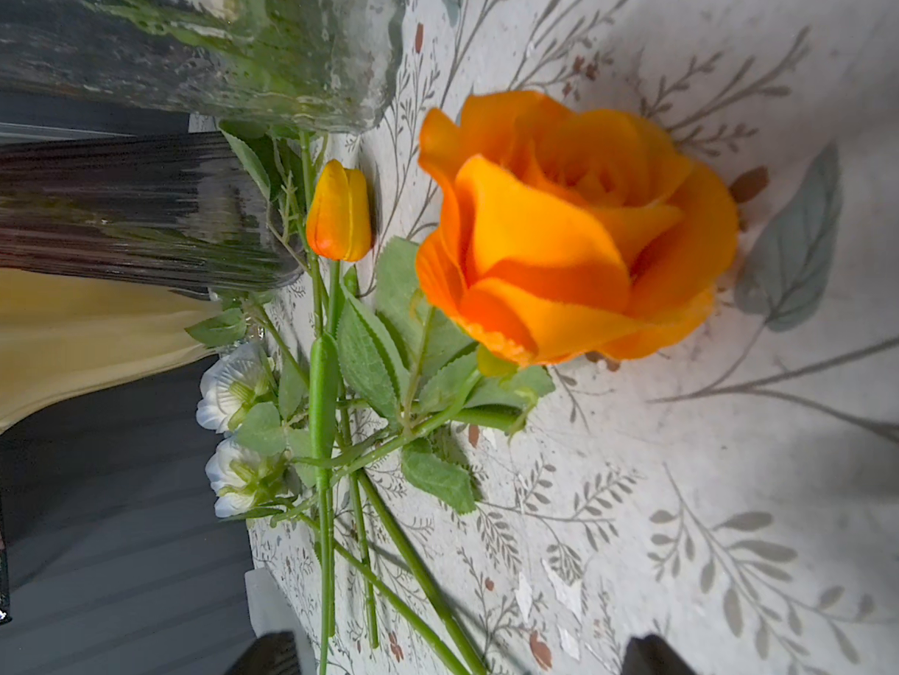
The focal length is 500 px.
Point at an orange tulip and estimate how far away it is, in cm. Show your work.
Pixel: (340, 231)
Opposite edges: (311, 204), (369, 218)
Size in the image = √((369 - 311)² + (218 - 204)²) = 60 px
Physical size ≈ 2.9 cm
Depth = focal length · physical size / size in the image = 500 · 2.9 / 60 = 24.2 cm
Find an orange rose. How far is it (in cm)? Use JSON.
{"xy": [576, 255], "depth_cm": 9.4}
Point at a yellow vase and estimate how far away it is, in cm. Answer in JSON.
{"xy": [40, 338], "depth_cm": 39.6}
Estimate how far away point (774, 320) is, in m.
0.105
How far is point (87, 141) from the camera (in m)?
0.301
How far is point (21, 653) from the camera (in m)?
0.640
